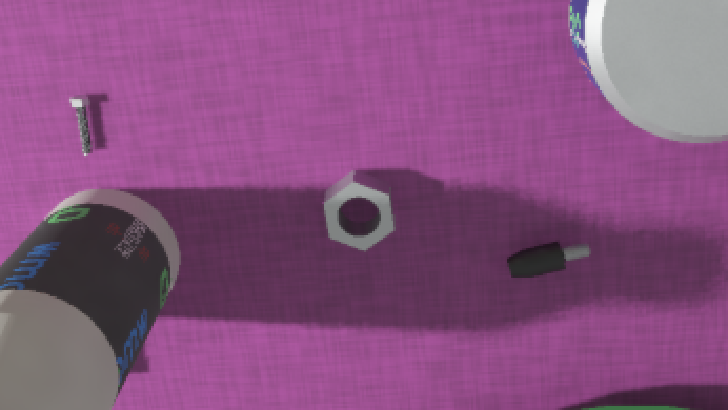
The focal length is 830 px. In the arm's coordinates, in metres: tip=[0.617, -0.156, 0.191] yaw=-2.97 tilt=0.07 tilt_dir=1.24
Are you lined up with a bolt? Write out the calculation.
Bolt: at (83, 120)
Going straight down, the gripper lands at: (382, 27)
Gap right in the picture ~ -0.117 m
Gap up in the picture ~ -0.037 m
Picture right, in the arm's axes = (cos(yaw), sin(yaw)) = (cos(-2.97), sin(-2.97)) = (-0.985, -0.171)
Picture up, in the arm's axes = (-sin(yaw), cos(yaw)) = (0.171, -0.985)
Move = gap right * picture right + gap up * picture up = -0.117 * (-0.985, -0.171) + (-0.037) * (0.171, -0.985) = (0.109, 0.056) m
New position = tip + move = (0.617, -0.156) + (0.109, 0.056) = (0.726, -0.100) m
Length of the move = sqrt(0.109**2 + 0.056**2) = 0.123 m
Lined up (within 0.02 m)? 0.123 >= 0.02, so no
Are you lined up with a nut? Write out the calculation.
Nut: at (350, 228)
Going straight down, the gripper lands at: (382, 27)
Gap right in the picture ~ -0.013 m
Gap up in the picture ~ -0.080 m
Picture right, in the arm's axes = (cos(yaw), sin(yaw)) = (cos(-2.97), sin(-2.97)) = (-0.985, -0.171)
Picture up, in the arm's axes = (-sin(yaw), cos(yaw)) = (0.171, -0.985)
Move = gap right * picture right + gap up * picture up = -0.013 * (-0.985, -0.171) + (-0.080) * (0.171, -0.985) = (-0.001, 0.081) m
New position = tip + move = (0.617, -0.156) + (-0.001, 0.081) = (0.616, -0.075) m
Length of the move = sqrt((-0.001)**2 + 0.081**2) = 0.081 m
Lined up (within 0.02 m)? 0.081 >= 0.02, so no
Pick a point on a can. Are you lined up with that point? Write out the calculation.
Can: at (708, 13)
Going straight down, the gripper lands at: (382, 27)
Gap right in the picture ~ 0.106 m
Gap up in the picture ~ 0.012 m
Picture right, in the arm's axes = (cos(yaw), sin(yaw)) = (cos(-2.97), sin(-2.97)) = (-0.985, -0.171)
Picture up, in the arm's axes = (-sin(yaw), cos(yaw)) = (0.171, -0.985)
Move = gap right * picture right + gap up * picture up = 0.106 * (-0.985, -0.171) + 0.012 * (0.171, -0.985) = (-0.102, -0.030) m
New position = tip + move = (0.617, -0.156) + (-0.102, -0.030) = (0.515, -0.186) m
Length of the move = sqrt((-0.102)**2 + (-0.030)**2) = 0.106 m
Lined up (within 0.02 m)? 0.106 >= 0.02, so no
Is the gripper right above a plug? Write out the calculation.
Plug: at (543, 259)
Going straight down, the gripper lands at: (382, 27)
Gap right in the picture ~ 0.065 m
Gap up in the picture ~ -0.090 m
Picture right, in the arm's axes = (cos(yaw), sin(yaw)) = (cos(-2.97), sin(-2.97)) = (-0.985, -0.171)
Picture up, in the arm's axes = (-sin(yaw), cos(yaw)) = (0.171, -0.985)
Move = gap right * picture right + gap up * picture up = 0.065 * (-0.985, -0.171) + (-0.090) * (0.171, -0.985) = (-0.079, 0.078) m
New position = tip + move = (0.617, -0.156) + (-0.079, 0.078) = (0.538, -0.078) m
Length of the move = sqrt((-0.079)**2 + 0.078**2) = 0.111 m
Lined up (within 0.02 m)? 0.111 >= 0.02, so no
